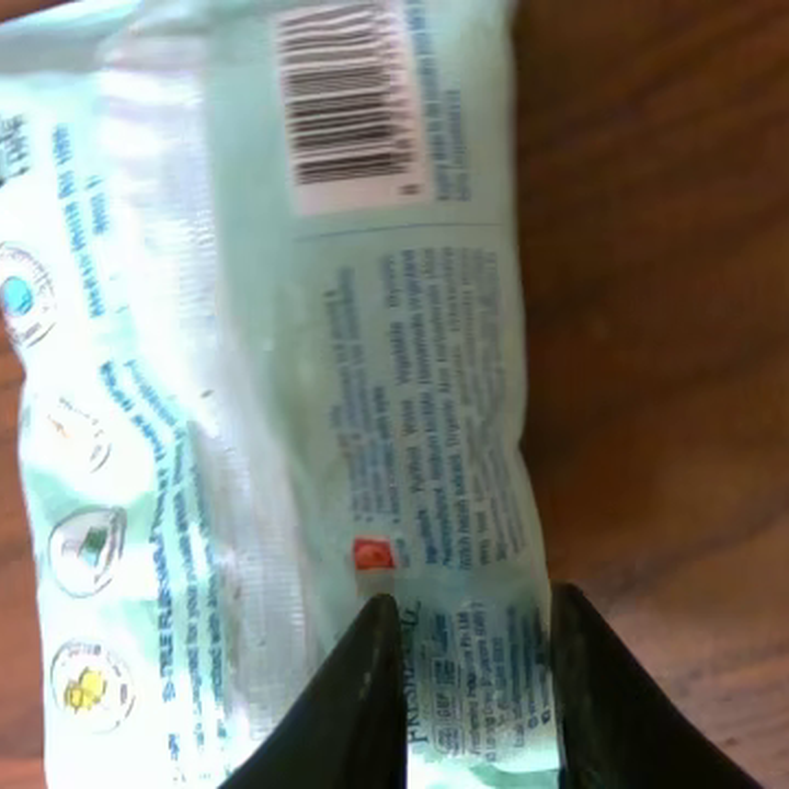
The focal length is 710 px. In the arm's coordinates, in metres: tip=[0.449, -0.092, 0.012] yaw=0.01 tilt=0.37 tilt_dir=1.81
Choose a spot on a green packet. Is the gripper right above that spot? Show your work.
Green packet: pixel (229, 163)
Going straight down, the gripper lands at: (452, 652)
Offset right in the picture ≈ -0.027 m
Offset up in the picture ≈ 0.062 m
Picture right, in the arm's axes = (cos(yaw), sin(yaw)) = (cos(0.01), sin(0.01)) = (1.000, 0.010)
Picture up, in the arm's axes = (-sin(yaw), cos(yaw)) = (-0.010, 1.000)
Move = offset right · picture right + offset up · picture up = -0.027 · (1.000, 0.010) + 0.062 · (-0.010, 1.000) = (-0.028, 0.062) m
New position = tip + move = (0.449, -0.092) + (-0.028, 0.062) = (0.421, -0.030) m
Distance to move = √((-0.028)² + 0.062²) = 0.068 m
Lined up (within 0.02 m)? 0.068 ≥ 0.02, so no
